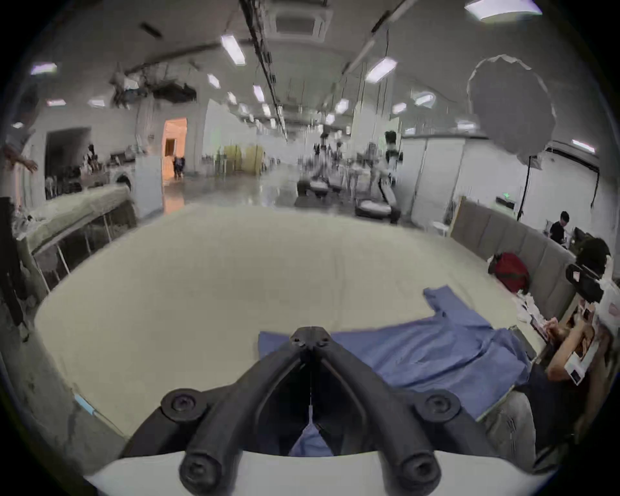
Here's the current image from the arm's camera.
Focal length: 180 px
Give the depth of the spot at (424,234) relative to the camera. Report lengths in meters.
roughly 1.149 meters

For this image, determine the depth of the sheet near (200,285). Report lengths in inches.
roughly 15.1 inches

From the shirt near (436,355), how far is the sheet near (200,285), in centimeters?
roughly 55.0 centimeters

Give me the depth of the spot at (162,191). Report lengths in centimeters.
roughly 205.5 centimeters

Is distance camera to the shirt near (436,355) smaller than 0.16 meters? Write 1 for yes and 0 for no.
0

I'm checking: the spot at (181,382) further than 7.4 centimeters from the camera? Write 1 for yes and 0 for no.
1

